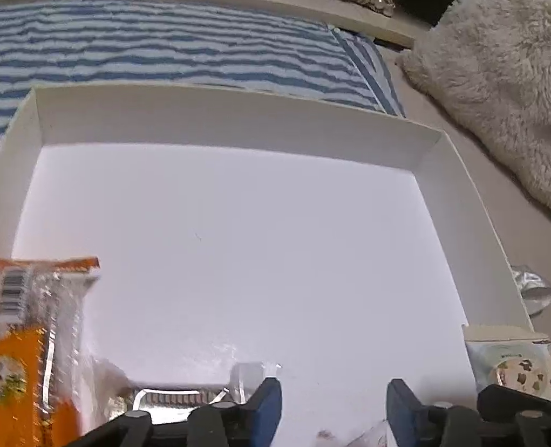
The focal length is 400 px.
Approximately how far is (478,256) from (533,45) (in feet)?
0.946

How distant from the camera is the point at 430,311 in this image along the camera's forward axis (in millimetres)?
262

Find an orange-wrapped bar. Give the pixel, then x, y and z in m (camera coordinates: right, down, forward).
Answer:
(33,359), at (-0.112, 0.055, 0.151)

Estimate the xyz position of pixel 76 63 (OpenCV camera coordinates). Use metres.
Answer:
(-0.181, -0.150, 0.313)

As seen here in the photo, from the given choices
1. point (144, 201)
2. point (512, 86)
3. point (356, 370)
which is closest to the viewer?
point (356, 370)

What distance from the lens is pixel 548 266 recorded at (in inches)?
14.39

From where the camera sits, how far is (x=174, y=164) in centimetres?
27.7

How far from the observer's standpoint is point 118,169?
26.3 centimetres

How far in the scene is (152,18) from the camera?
1.271ft

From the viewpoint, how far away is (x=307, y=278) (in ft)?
0.819

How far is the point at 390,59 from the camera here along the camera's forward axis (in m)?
0.517

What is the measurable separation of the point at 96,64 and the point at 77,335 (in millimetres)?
247

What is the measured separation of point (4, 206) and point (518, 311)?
0.330 meters

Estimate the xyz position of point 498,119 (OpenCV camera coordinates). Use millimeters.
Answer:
(255, -134, 415)

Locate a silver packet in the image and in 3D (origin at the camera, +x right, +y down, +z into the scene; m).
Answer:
(174,400), at (-0.045, 0.072, 0.154)

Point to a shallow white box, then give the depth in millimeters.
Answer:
(238,121), 285 millimeters

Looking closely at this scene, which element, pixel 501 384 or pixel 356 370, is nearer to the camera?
pixel 501 384

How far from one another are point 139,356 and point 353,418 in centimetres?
12.2

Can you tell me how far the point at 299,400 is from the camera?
20.0 cm

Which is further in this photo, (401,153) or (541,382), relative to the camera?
(401,153)
